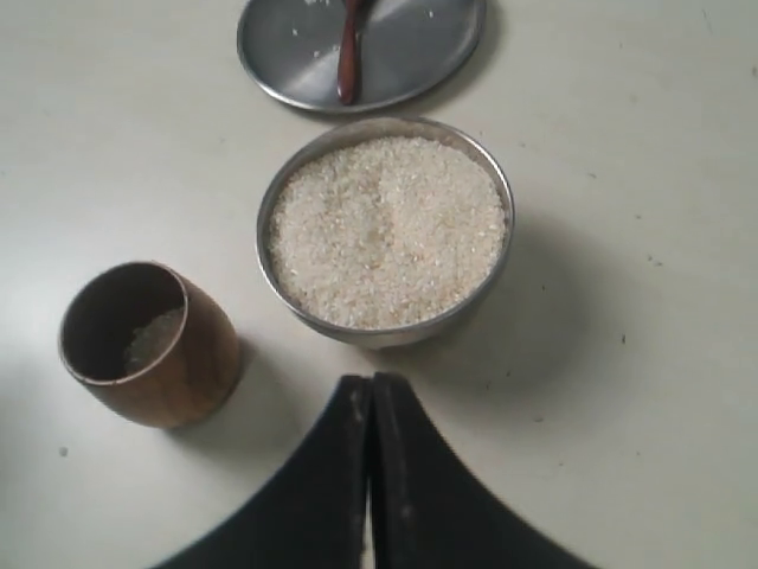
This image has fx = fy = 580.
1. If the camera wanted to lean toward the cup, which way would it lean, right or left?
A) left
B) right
A
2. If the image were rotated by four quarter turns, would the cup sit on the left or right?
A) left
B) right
A
